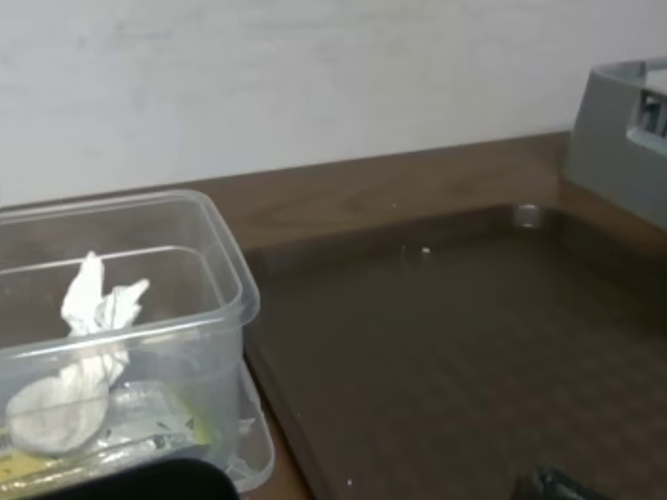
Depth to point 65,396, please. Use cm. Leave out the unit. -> 24.1
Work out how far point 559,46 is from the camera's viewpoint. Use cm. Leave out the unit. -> 69.2
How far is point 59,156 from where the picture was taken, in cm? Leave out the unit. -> 54.5
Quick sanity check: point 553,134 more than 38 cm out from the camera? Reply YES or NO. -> YES
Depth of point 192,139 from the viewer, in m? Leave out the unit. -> 0.585
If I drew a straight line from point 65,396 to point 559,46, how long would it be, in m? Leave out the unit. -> 0.629
